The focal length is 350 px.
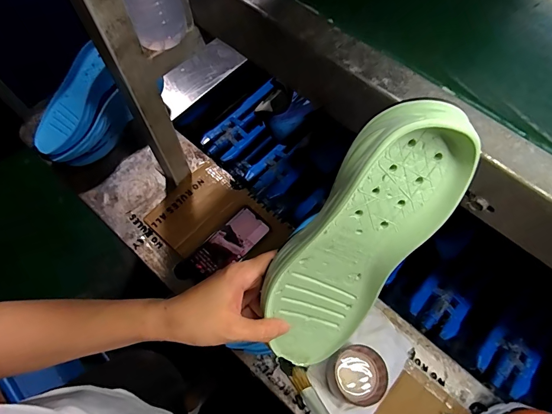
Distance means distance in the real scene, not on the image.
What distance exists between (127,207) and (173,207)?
9.2 centimetres

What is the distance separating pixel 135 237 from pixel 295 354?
430 mm

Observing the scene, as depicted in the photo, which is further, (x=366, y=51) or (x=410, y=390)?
(x=410, y=390)

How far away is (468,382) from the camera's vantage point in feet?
1.861

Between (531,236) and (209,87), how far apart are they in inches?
26.63

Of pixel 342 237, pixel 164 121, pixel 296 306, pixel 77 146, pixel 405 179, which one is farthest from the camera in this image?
pixel 77 146

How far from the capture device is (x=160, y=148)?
58.8cm

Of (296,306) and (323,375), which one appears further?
(323,375)

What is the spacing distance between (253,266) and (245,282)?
1.5 cm

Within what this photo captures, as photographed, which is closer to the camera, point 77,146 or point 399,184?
point 399,184

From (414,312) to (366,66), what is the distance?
477 millimetres

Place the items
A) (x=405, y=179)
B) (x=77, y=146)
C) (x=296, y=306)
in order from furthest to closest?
(x=77, y=146) → (x=296, y=306) → (x=405, y=179)

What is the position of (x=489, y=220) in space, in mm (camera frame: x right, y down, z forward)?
(213, 14, 346)

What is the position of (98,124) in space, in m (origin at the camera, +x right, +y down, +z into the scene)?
(-0.325, -0.152, 0.635)

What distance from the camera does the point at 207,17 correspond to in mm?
438

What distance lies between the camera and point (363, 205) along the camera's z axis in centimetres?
26.2

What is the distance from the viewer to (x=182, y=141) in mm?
728

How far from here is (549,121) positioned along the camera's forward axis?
0.309 meters

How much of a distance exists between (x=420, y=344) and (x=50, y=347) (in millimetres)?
538

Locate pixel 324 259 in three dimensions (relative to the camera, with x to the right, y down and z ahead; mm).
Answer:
(41, 44, 292)

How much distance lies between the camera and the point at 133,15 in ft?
1.250

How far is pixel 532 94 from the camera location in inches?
12.63

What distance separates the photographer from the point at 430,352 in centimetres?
58.4
